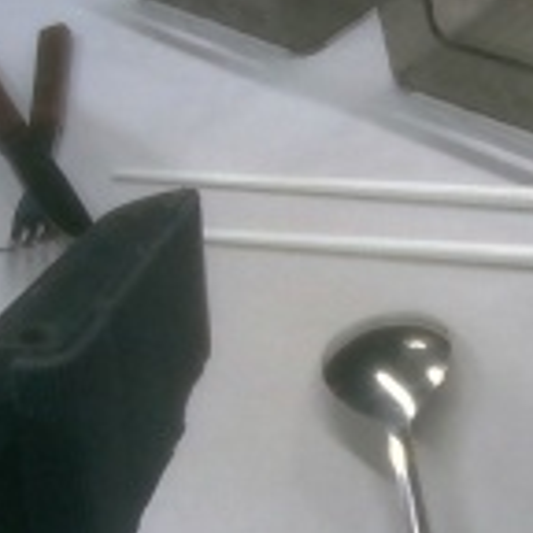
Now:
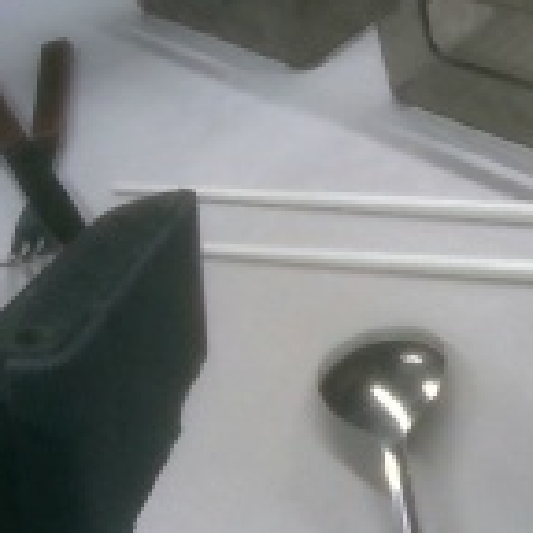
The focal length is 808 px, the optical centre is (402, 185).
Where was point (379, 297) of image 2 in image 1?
[382, 283]
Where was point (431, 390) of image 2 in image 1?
[436, 376]
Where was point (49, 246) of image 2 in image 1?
[49, 232]
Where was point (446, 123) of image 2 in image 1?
[448, 109]
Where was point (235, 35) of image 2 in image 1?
[234, 20]
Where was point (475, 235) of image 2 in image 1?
[479, 220]
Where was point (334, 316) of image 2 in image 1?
[338, 302]
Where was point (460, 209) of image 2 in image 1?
[464, 194]
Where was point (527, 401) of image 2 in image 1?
[532, 387]
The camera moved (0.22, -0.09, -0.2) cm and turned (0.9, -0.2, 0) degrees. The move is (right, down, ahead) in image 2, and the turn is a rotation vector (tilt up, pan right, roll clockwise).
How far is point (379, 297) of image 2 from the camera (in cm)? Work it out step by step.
In image 1: (382, 283)
Lens distortion: small
Corrected for the turn = (382, 283) rotated by (-0.9, 0.2, 0) degrees = (385, 296)
Disparity in x = 385 - 379 = 6 px, too small to triangulate
Depth by eye ≈ 26.2 cm
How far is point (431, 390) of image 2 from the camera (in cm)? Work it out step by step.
In image 1: (436, 376)
Lens distortion: small
Corrected for the turn = (436, 376) rotated by (-0.9, 0.2, 0) degrees = (439, 389)
Disparity in x = 439 - 431 = 8 px, too small to triangulate
Depth by eye ≈ 22.7 cm
